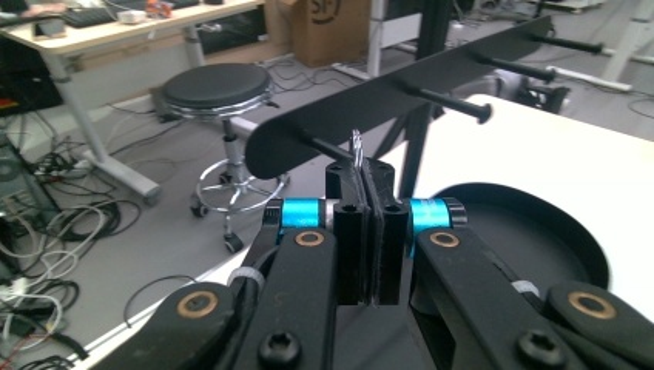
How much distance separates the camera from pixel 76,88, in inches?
49.7 inches
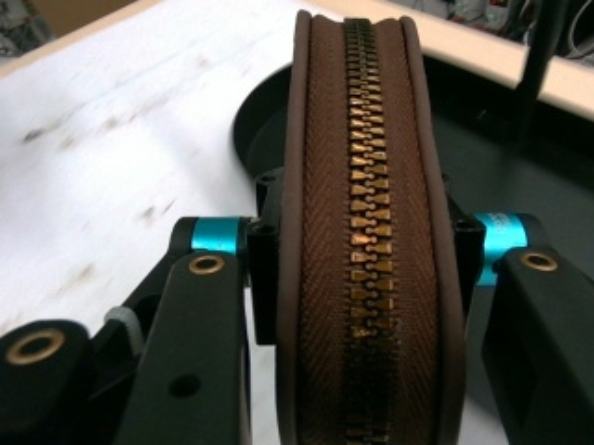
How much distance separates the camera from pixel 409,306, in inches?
2.8 inches
